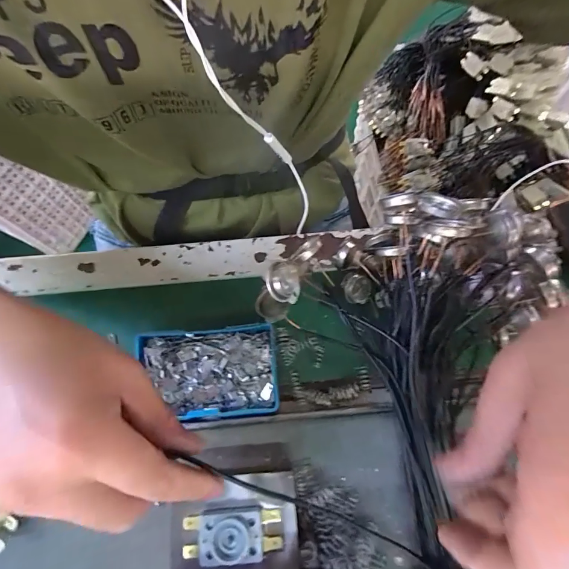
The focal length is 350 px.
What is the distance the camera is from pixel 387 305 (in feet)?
1.04

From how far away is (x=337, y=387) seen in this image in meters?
0.29

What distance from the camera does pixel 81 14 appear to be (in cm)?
18.5

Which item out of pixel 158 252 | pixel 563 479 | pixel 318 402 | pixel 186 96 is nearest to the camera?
pixel 563 479

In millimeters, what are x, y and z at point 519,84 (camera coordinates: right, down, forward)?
(403, -342, 605)

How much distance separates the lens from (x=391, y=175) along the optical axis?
0.79 m

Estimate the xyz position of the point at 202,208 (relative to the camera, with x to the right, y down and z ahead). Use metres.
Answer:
(-0.083, -0.076, 0.355)

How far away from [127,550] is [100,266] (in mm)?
232

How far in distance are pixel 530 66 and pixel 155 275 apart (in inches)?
29.84

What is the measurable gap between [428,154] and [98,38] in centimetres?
61.3

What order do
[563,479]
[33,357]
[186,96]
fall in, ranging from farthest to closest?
1. [186,96]
2. [33,357]
3. [563,479]

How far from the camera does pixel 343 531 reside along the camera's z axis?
235mm

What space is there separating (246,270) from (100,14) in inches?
8.16

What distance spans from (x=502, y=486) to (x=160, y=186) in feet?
1.09

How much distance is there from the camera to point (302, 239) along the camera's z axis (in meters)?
0.35

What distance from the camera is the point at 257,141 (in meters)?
0.28

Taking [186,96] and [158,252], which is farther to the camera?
[158,252]

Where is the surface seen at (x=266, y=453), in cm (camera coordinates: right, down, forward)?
(-1.3, 12.3, 25.7)

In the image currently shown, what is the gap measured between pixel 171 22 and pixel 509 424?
0.26 meters

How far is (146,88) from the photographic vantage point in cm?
22.9

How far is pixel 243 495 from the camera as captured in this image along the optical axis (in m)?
0.23

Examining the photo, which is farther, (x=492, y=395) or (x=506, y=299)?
(x=506, y=299)

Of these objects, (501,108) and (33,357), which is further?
(501,108)
